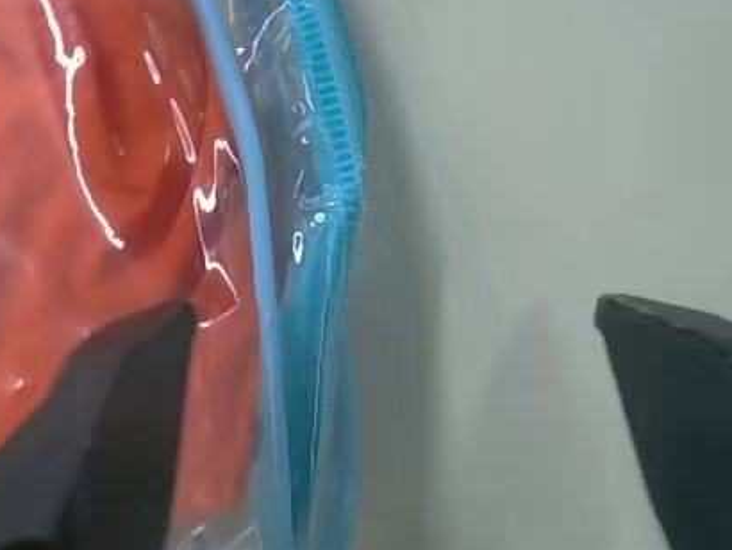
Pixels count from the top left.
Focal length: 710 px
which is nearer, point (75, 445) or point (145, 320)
point (75, 445)
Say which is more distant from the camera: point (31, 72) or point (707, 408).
point (31, 72)
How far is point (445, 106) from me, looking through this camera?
149 millimetres
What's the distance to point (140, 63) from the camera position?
136 millimetres
